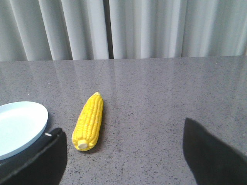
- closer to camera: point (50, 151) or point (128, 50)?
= point (50, 151)
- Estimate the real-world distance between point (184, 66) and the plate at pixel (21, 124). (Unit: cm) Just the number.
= 54.3
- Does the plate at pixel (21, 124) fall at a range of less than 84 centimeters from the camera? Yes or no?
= yes
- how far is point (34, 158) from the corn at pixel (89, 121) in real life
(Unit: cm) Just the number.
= 30.5
